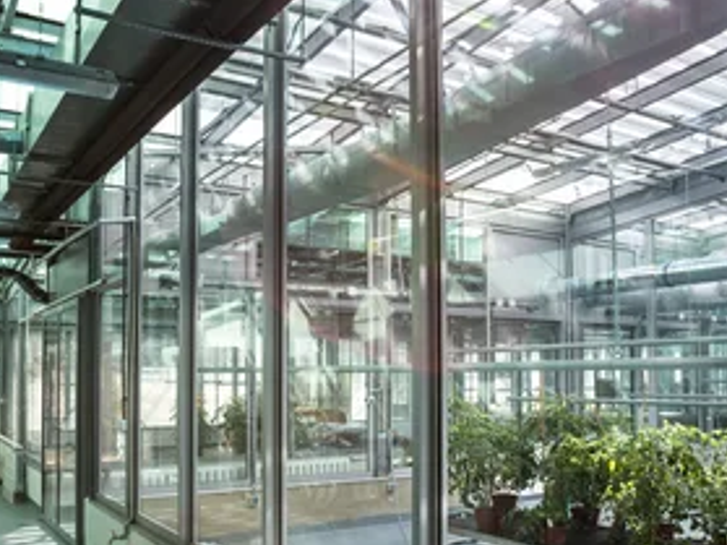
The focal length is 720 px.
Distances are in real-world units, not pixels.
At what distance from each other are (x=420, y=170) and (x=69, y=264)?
17.3 ft

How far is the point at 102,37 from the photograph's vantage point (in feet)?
8.94

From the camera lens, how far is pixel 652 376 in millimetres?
1936

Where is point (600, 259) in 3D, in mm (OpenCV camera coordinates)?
(718, -27, 2254)

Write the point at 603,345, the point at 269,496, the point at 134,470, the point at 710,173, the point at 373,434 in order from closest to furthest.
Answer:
the point at 710,173 < the point at 603,345 < the point at 373,434 < the point at 269,496 < the point at 134,470

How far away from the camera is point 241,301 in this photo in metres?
3.52

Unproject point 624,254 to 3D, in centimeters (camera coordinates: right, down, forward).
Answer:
(76, -4, 217)

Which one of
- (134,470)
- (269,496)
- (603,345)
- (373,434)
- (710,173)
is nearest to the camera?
(710,173)

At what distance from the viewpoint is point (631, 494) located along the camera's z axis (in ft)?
7.86

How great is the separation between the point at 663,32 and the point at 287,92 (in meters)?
1.75

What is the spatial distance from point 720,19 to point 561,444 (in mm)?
1408

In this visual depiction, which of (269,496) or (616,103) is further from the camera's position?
(269,496)

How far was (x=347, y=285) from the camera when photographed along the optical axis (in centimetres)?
283

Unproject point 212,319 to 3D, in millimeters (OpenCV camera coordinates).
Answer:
(-820, 265, 3822)

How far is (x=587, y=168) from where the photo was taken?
236 centimetres

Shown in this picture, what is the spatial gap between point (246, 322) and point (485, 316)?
1.52 m

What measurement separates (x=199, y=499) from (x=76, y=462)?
2.42m

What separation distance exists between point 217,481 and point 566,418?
6.64ft

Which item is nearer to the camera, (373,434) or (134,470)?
(373,434)

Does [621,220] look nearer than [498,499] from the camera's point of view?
Yes

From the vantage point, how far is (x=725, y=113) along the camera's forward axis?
1.69m

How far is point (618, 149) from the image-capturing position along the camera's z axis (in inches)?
89.5

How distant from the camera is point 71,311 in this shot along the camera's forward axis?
20.4 feet
